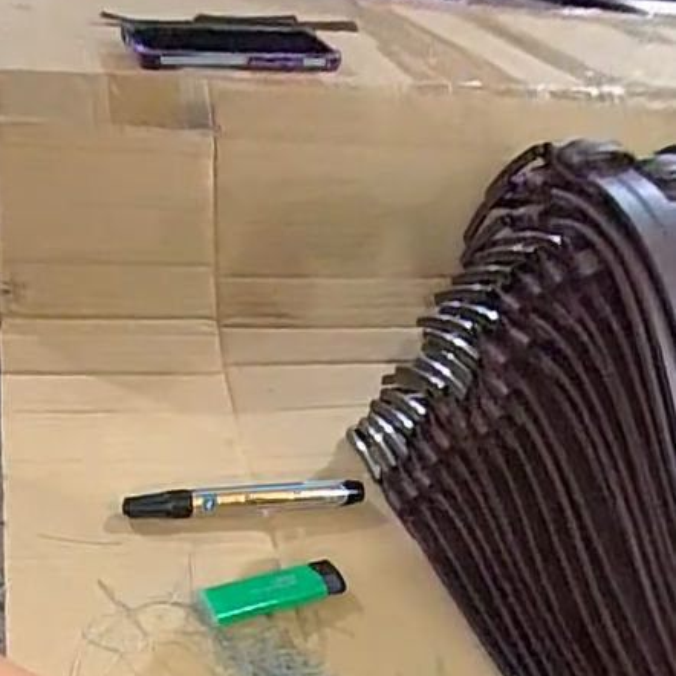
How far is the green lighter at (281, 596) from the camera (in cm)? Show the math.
Edge pixels: (201, 608), (341, 573)
Actual size parallel to the image plane ~ 7.7 cm
Size in pixels = sqrt((341 - 201)**2 + (608 - 573)**2) = 144 px
Focal length ~ 900 px
Distance from the camera = focal length * actual size / size in pixels = 900 * 7.7 / 144 = 48.1 cm
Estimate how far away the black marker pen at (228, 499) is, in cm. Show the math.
Edge pixels: (120, 508), (364, 490)
Actual size parallel to the image plane ~ 14.4 cm
Size in pixels = sqrt((364 - 120)**2 + (508 - 490)**2) = 245 px
Distance from the camera = focal length * actual size / size in pixels = 900 * 14.4 / 245 = 52.9 cm
